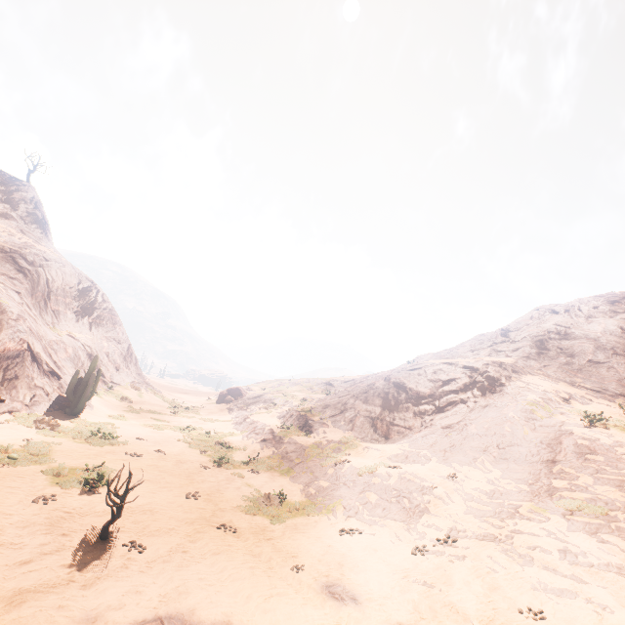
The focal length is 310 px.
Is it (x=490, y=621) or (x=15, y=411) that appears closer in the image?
(x=490, y=621)

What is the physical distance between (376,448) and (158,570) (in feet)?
44.8

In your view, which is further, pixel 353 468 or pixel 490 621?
pixel 353 468

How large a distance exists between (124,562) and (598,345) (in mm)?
35459

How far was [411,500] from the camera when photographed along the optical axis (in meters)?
12.5

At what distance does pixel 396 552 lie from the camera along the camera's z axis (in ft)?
31.0

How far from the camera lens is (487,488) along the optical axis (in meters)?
12.6

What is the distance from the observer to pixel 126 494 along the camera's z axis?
8.77m

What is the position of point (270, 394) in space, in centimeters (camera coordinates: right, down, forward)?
(-543, 1067, 4088)

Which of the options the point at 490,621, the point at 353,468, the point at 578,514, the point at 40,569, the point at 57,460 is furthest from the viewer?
the point at 353,468

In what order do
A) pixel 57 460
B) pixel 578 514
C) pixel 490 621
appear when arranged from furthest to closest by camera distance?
pixel 57 460 → pixel 578 514 → pixel 490 621

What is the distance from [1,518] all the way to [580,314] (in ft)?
146

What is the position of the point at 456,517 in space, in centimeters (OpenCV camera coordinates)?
(513, 728, 1112)

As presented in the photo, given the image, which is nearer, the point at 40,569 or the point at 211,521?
the point at 40,569

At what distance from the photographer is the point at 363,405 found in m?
26.6

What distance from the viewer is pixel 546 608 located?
6520 millimetres

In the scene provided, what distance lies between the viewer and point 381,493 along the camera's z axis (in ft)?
44.0

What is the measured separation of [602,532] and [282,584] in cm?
885

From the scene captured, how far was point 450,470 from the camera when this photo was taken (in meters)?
14.5

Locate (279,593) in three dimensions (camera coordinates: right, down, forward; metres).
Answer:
(-0.78, 6.68, 7.43)

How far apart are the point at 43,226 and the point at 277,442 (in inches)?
1509

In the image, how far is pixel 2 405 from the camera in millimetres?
17125

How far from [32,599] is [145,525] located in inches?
146
